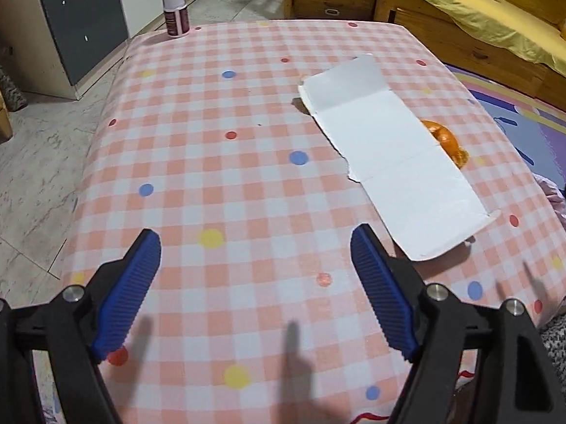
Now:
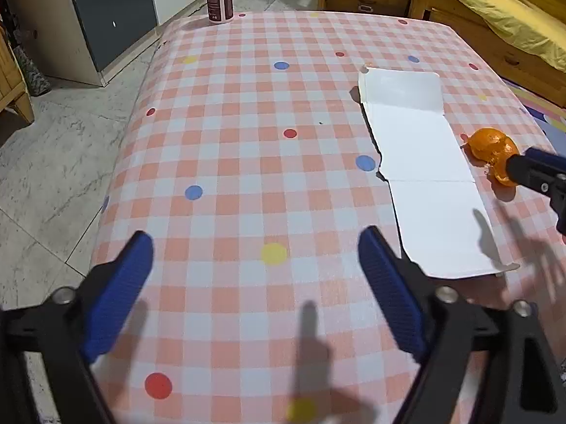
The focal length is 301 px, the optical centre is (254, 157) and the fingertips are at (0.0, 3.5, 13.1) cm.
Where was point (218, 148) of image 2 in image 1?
[168, 152]
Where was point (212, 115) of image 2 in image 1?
[164, 123]
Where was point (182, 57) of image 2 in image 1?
[141, 71]
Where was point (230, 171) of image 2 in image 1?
[177, 171]
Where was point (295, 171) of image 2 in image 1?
[233, 168]
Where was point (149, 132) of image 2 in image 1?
[110, 141]
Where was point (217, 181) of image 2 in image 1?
[165, 181]
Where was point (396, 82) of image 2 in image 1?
[337, 83]
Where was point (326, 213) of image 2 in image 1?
[260, 207]
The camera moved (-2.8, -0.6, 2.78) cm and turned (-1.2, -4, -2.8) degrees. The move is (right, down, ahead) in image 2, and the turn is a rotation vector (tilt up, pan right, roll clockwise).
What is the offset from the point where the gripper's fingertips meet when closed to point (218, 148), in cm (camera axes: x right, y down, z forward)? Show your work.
Match in image 1: (168, 152)
Lens distortion: too large to triangulate
Depth ≈ 21.7 cm
Right of the camera = (x - centre x) × depth / focal length = (218 - 254) × 21.7 / 301 = -2.6 cm
Down from the camera = (y - centre y) × depth / focal length = (148 - 157) × 21.7 / 301 = -0.6 cm
From the fingertips = (right, down, depth) - fingertips = (-2.6, -0.6, 21.7) - (0.0, 3.5, 13.1) = (-2.6, -4.1, 8.6) cm
Is that point where the fingertips would close? no
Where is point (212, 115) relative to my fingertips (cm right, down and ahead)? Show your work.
Match in image 1: (164, 123)
Lens distortion: too large to triangulate
Depth ≈ 24.2 cm
Right of the camera = (x - centre x) × depth / focal length = (212 - 254) × 24.2 / 301 = -3.4 cm
Down from the camera = (y - centre y) × depth / focal length = (115 - 157) × 24.2 / 301 = -3.4 cm
From the fingertips = (right, down, depth) - fingertips = (-3.4, -3.4, 24.2) - (0.0, 3.5, 13.1) = (-3.4, -6.9, 11.1) cm
Is that point where the fingertips would close? no
